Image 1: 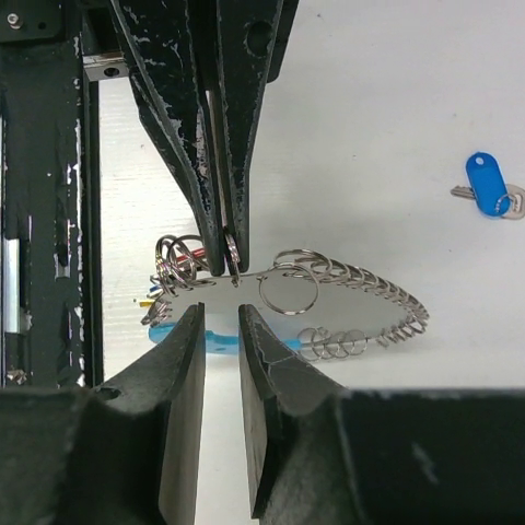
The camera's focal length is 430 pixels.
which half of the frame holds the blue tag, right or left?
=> right
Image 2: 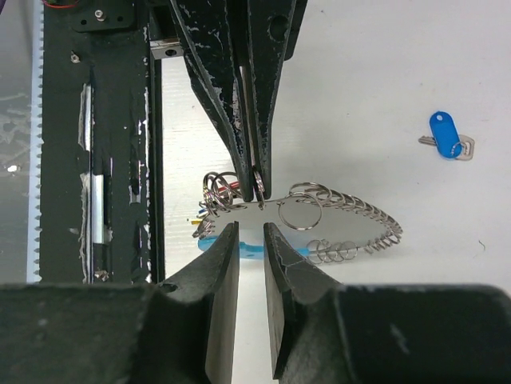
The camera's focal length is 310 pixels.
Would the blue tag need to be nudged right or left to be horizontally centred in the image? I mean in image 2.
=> left
